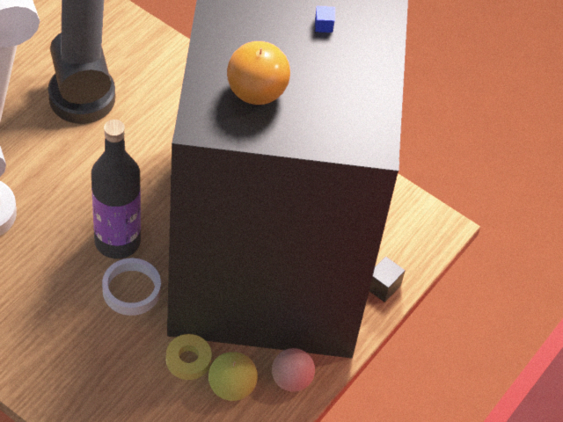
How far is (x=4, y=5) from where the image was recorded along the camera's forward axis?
1937 mm

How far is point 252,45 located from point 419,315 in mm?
1632

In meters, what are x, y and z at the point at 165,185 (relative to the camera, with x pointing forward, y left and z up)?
(2.433, 0.197, 0.044)

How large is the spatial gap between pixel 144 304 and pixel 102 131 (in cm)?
37.3

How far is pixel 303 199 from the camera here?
6.324ft

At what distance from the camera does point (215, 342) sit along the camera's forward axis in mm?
2267

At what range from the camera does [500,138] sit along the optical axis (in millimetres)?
3709

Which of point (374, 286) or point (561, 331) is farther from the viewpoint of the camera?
point (374, 286)

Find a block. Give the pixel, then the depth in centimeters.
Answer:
[325,19], 196.3 centimeters

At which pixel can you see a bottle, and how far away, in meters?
(116, 196), 2.196 meters

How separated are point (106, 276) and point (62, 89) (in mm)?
345

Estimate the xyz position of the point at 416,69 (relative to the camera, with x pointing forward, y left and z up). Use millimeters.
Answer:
(3820, -360, 377)

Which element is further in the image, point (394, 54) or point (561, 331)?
point (394, 54)

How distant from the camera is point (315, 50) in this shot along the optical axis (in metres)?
1.96

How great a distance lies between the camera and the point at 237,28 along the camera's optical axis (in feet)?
6.48

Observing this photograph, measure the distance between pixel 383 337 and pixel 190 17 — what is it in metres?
1.78

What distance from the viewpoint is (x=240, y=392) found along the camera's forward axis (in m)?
2.17

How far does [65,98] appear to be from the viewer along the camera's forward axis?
2434mm
